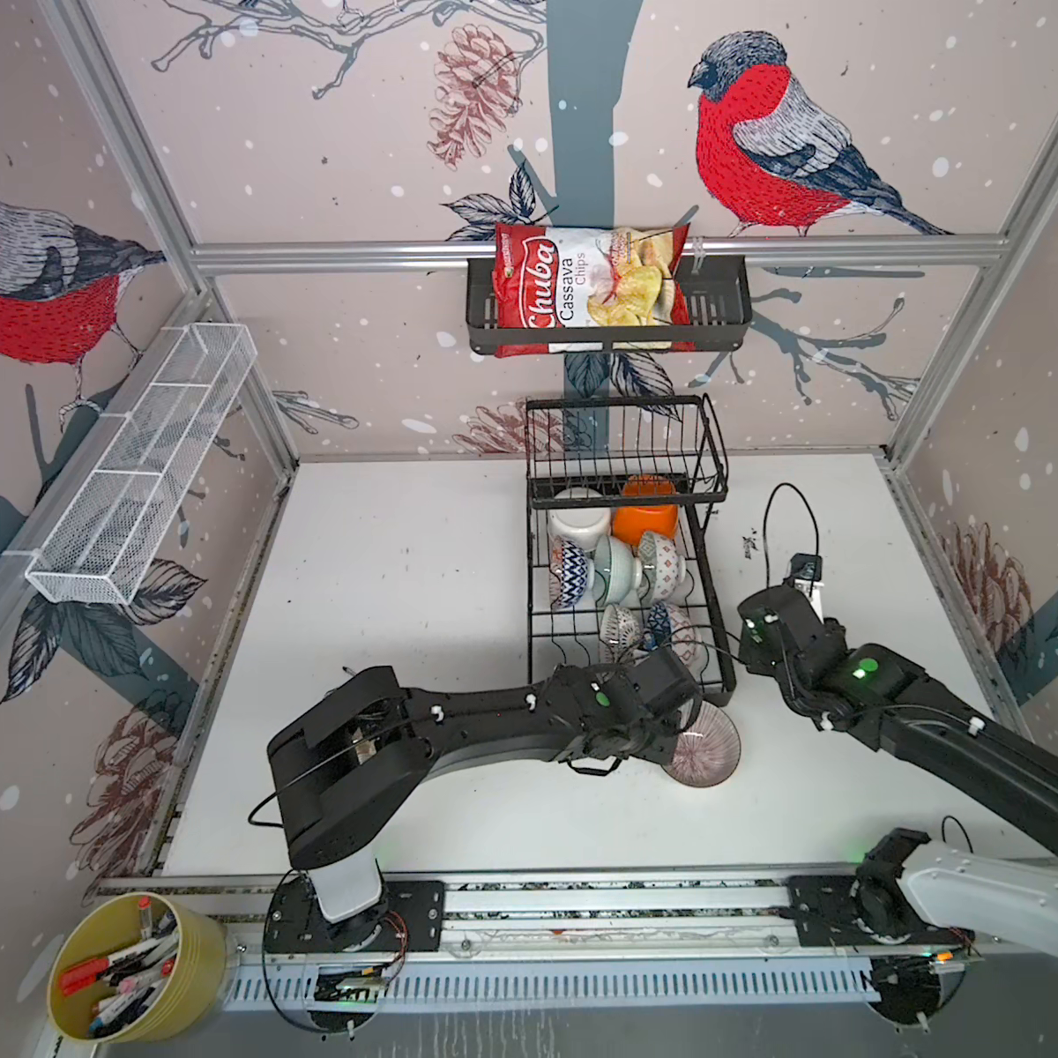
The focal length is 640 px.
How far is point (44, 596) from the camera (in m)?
0.65
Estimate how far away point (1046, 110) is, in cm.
82.2
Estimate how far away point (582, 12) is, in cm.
76.2
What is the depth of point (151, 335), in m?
0.89
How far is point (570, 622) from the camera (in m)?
0.98
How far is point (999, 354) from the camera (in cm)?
99.7
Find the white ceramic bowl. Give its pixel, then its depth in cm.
(581, 516), 104.2 cm
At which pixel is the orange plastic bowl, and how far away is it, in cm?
(629, 523), 105.3 cm
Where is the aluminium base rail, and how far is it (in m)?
(642, 938), 0.735 m
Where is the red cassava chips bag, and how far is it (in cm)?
(545, 278), 89.4 cm
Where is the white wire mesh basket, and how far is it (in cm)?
(105, 540), 71.7 cm
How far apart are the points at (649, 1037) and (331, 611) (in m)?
0.71
